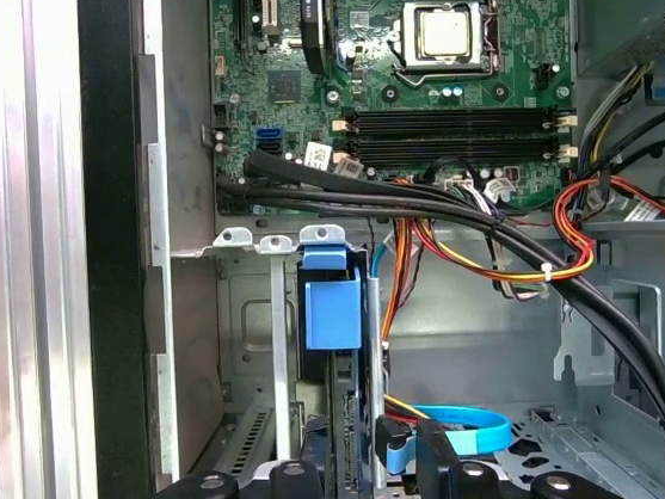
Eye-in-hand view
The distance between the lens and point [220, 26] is 0.320 m.
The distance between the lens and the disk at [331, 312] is 0.181 m.
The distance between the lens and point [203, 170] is 0.301 m.
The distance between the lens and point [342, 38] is 0.318 m.
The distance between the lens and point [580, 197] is 0.305 m.
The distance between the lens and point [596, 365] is 0.278 m.
